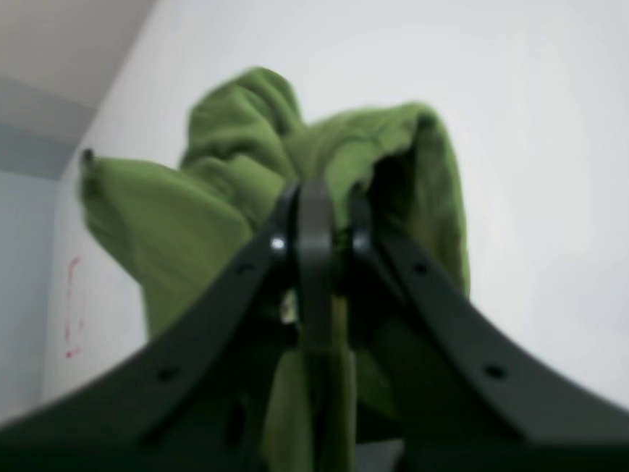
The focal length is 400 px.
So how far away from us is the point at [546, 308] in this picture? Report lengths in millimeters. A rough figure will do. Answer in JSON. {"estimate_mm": 149}
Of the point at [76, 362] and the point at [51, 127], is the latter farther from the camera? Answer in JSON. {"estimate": true}
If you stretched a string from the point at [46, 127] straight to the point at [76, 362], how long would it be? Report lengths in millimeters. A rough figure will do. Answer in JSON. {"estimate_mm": 474}
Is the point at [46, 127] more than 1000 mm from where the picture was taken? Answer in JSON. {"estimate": false}
